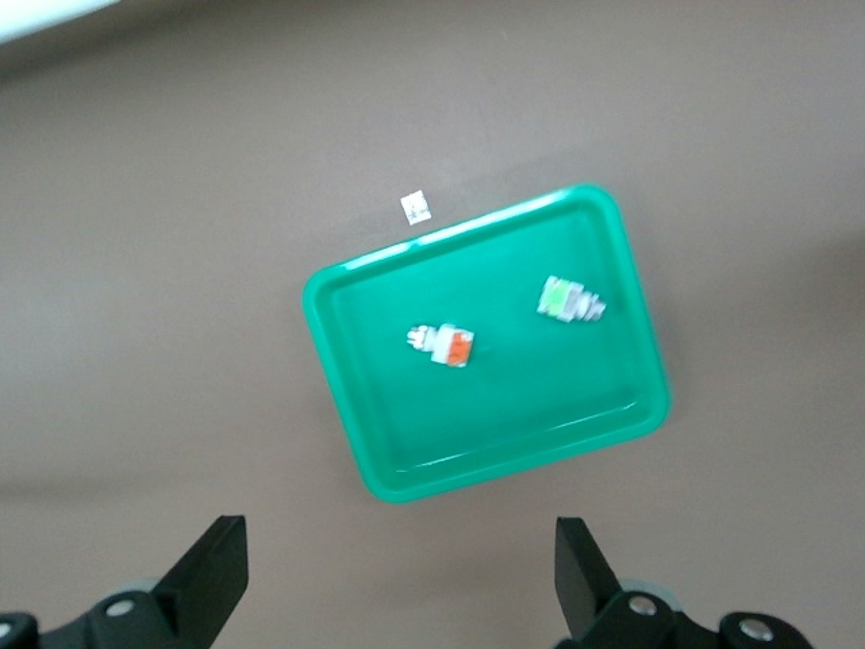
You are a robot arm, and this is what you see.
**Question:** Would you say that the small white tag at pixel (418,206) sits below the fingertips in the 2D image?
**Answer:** No.

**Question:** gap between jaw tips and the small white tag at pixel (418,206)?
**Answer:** 43.5 centimeters.

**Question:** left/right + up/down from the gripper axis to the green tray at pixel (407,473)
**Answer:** Left: 2.3 centimeters, down: 13.4 centimeters.

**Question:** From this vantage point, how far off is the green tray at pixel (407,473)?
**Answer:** 58.4 centimeters.

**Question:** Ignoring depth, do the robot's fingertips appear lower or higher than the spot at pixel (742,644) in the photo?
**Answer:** Higher.

